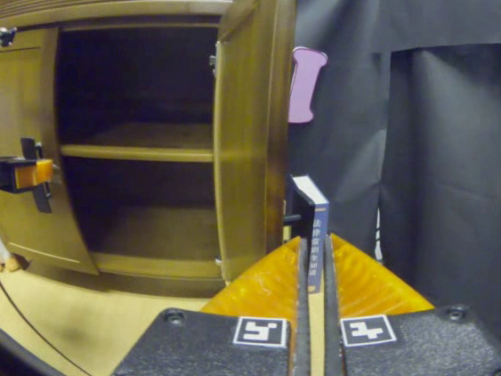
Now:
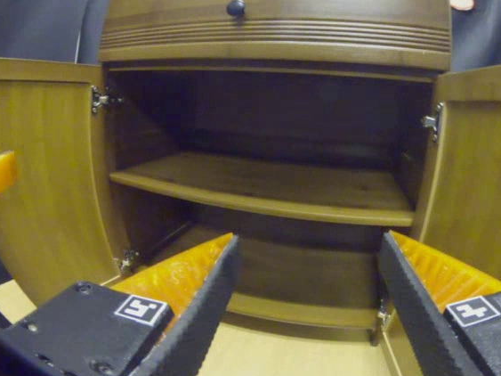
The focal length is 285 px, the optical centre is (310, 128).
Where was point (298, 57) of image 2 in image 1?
[105, 15]
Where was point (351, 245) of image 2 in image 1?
[201, 204]
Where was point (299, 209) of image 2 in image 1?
[112, 152]
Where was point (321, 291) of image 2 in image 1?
[171, 247]
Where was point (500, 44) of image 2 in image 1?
[347, 8]
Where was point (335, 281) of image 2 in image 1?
[184, 236]
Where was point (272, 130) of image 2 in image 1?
[111, 94]
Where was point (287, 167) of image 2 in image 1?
[120, 125]
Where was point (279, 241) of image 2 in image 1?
[134, 206]
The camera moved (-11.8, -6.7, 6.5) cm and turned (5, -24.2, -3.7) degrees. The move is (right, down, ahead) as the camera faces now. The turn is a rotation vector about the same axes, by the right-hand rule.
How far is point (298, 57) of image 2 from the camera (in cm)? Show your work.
Match in image 1: (105, 15)
Lens distortion: too large to triangulate
Estimated depth ≈ 35.2 cm
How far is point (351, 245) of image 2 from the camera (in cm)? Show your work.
Match in image 1: (201, 204)
Lens distortion: too large to triangulate
Estimated depth ≈ 74.7 cm
